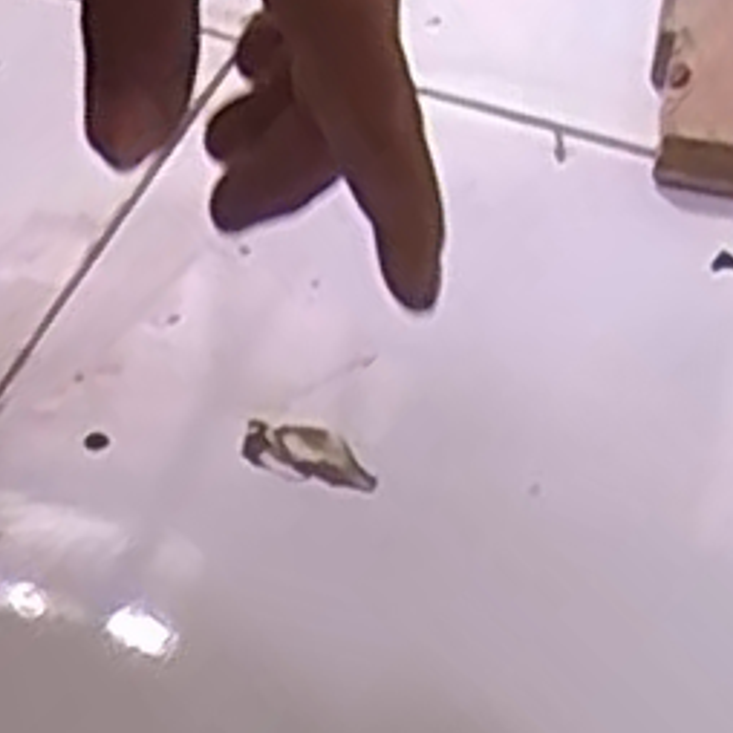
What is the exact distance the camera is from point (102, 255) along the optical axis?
2.080 feet

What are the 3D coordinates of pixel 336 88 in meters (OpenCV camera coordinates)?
(-0.006, -0.060, 0.363)

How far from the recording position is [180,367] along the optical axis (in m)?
0.60

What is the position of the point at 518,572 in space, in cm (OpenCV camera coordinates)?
(4.9, 6.7, 54.6)

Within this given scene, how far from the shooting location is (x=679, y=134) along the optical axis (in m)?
0.67

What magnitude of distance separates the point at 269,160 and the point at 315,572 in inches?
7.11

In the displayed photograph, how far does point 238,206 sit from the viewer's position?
0.42 m

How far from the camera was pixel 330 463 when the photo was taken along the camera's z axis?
1.884ft

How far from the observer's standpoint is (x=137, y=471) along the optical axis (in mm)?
573

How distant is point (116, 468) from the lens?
573 millimetres

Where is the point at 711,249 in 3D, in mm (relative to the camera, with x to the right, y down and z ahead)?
(135, -46, 654)

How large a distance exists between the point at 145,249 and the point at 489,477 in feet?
0.53

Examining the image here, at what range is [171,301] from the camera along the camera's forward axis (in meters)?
0.62

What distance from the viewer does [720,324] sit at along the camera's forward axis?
631 mm

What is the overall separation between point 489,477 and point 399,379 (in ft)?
0.17
